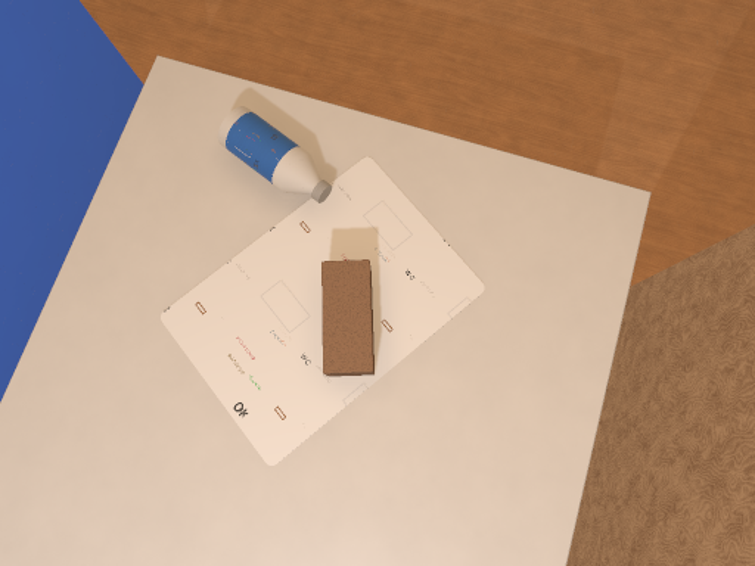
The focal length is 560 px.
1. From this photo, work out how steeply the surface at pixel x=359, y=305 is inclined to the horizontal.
About 0°
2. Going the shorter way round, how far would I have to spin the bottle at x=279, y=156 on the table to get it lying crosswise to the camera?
About 38°
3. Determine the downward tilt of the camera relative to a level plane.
About 77°
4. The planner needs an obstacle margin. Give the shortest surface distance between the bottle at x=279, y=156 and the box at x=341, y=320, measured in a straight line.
About 94 millimeters
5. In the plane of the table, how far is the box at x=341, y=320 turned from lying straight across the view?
About 88°
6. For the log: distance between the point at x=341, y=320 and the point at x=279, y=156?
About 239 millimeters
